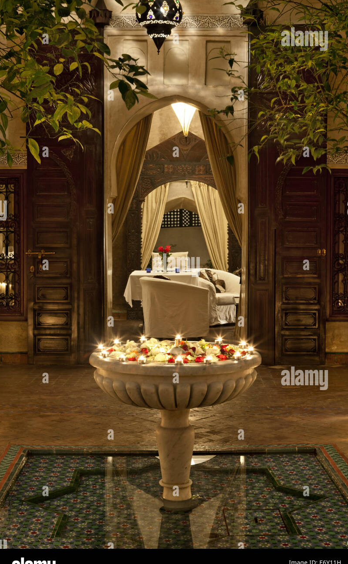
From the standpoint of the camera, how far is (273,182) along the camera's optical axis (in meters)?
7.18

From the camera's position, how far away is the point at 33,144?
99.7 inches

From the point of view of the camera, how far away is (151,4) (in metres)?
5.93

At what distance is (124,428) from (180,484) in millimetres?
1439

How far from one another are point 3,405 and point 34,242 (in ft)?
7.64

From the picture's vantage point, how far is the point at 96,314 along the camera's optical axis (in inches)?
287

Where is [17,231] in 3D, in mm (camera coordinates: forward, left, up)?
(7511, 1906, 614)

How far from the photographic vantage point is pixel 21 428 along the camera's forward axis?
15.9ft

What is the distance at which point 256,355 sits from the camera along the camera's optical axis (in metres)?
3.57

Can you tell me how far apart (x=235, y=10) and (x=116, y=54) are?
1.48 metres

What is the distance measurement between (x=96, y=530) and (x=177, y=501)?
555mm

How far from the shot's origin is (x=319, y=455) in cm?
420

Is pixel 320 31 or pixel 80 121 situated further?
pixel 80 121

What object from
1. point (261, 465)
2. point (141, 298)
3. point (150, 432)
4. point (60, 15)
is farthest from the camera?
point (141, 298)

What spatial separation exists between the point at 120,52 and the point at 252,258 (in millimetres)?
2860

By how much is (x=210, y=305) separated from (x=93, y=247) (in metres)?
3.84

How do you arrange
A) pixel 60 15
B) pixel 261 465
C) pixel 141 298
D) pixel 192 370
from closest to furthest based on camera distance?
1. pixel 60 15
2. pixel 192 370
3. pixel 261 465
4. pixel 141 298

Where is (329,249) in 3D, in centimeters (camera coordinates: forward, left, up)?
(737, -186, 39)

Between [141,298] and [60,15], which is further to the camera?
[141,298]

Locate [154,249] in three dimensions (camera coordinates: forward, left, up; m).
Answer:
(14.74, 0.48, 0.78)

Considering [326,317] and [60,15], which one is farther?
[326,317]

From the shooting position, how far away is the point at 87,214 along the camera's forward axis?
726cm

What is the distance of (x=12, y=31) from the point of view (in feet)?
8.87
